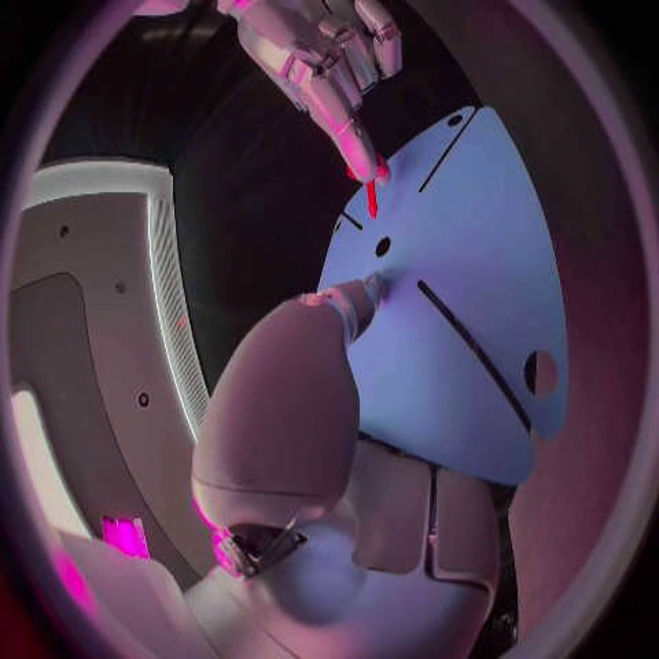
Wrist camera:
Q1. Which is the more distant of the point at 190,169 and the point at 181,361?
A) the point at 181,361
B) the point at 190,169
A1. A) the point at 181,361

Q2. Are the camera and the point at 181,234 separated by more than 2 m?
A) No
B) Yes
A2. A) No

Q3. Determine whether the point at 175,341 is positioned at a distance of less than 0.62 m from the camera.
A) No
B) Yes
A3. A) No

